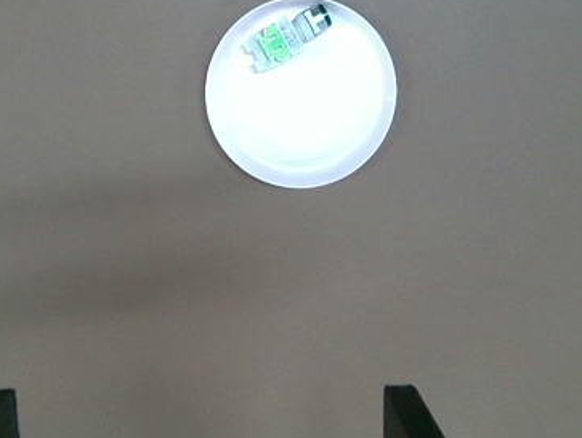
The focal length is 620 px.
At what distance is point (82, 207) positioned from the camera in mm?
621

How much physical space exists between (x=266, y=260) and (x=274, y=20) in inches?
9.53

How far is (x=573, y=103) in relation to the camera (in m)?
0.632

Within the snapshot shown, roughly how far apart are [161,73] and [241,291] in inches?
9.38

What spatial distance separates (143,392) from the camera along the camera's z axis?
0.672 meters

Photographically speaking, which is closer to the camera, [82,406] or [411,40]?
[411,40]

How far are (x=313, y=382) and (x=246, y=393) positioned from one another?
7.3 centimetres

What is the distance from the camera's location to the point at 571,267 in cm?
67.4

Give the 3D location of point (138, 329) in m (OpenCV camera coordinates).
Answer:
(-0.162, 0.116, 0.655)

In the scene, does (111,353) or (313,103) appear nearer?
(313,103)

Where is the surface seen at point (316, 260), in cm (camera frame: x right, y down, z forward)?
(2.5, 4.2, 65.2)

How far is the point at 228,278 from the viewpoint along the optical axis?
650mm

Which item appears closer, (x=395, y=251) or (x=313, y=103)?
(x=313, y=103)

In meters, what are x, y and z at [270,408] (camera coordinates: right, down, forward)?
(-0.024, 0.203, 0.687)

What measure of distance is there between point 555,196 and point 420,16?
23.1 cm

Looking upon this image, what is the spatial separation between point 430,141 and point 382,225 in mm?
97

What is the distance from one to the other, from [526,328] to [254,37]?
418mm

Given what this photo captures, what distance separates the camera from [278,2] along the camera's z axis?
57.2cm

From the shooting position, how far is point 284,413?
68.9 cm

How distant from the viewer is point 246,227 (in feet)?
2.095

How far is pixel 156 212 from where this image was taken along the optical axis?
2.060 ft
